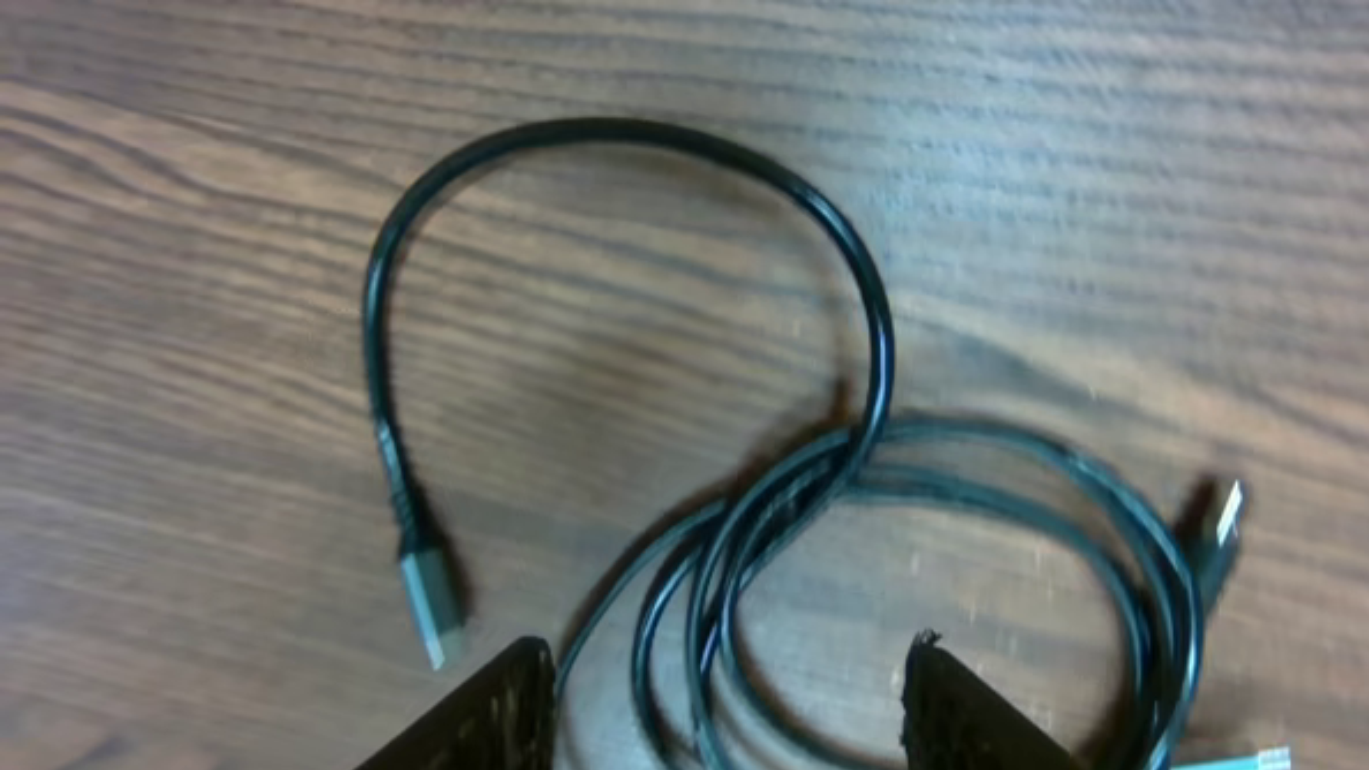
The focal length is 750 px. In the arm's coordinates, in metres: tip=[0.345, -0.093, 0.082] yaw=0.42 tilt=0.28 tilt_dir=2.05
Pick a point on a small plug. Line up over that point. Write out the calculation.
Small plug: at (422, 561)
Going straight down, the gripper lands at: (742, 497)
Error right in the picture ≈ -0.078 m
Error up in the picture ≈ -0.018 m
Picture right, in the arm's axes = (cos(yaw), sin(yaw)) = (cos(0.42), sin(0.42)) = (0.913, 0.408)
Picture up, in the arm's axes = (-sin(yaw), cos(yaw)) = (-0.408, 0.913)
Move = error right × picture right + error up × picture up = -0.078 × (0.913, 0.408) + (-0.018) × (-0.408, 0.913) = (-0.064, -0.048) m
New position = tip + move = (0.345, -0.093) + (-0.064, -0.048) = (0.281, -0.141) m
Length of the move = √((-0.064)² + (-0.048)²) = 0.080 m
Lined up before moving (within 0.02 m)? 0.080 ≥ 0.02, so no
